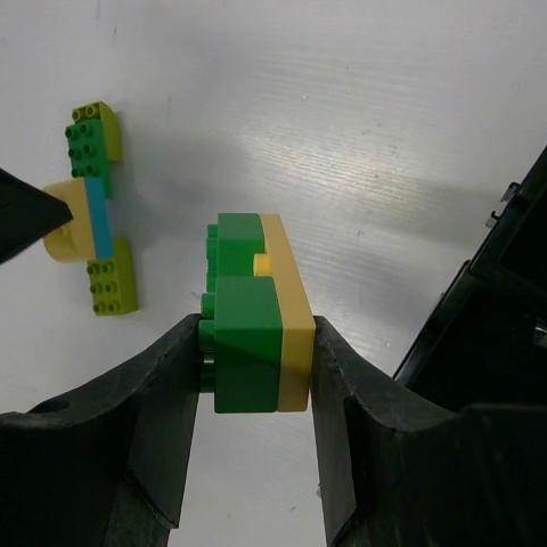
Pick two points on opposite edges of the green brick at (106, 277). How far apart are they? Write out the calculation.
Physical size ≈ 3.5 cm
Edge pixels: (90, 280), (133, 273)
Apparent size = √((133 - 90)² + (280 - 273)²) = 44 px
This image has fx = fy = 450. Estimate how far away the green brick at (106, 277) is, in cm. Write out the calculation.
Distance = focal length × physical size / apparent size = 450 × 3.5 / 44 = 35.8 cm
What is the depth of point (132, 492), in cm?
7.4
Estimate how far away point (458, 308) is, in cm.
20.6
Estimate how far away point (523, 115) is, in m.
0.26
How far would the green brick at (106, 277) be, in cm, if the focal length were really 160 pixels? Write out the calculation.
Distance = focal length × physical size / apparent size = 160 × 3.5 / 44 = 12.7 cm
